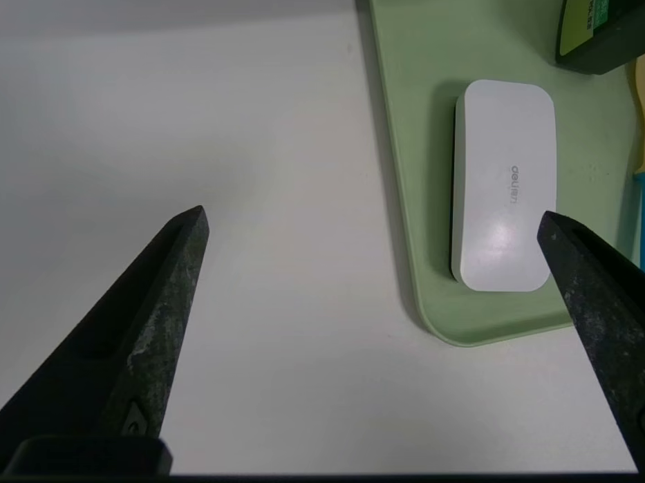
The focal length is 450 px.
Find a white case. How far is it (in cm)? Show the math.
Position in the image: (503, 185)
Edges: (501, 291), (508, 82)
Size in pixels = √((508 − 501)² + (291 − 82)²) = 209 px
True size ≈ 12.9 cm
Distance from the camera = focal length × true size ÷ size in pixels = 450 × 12.9 ÷ 209 = 27.8 cm
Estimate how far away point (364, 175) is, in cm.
28.7
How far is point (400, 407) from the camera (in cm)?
28.7
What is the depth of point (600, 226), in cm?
30.9
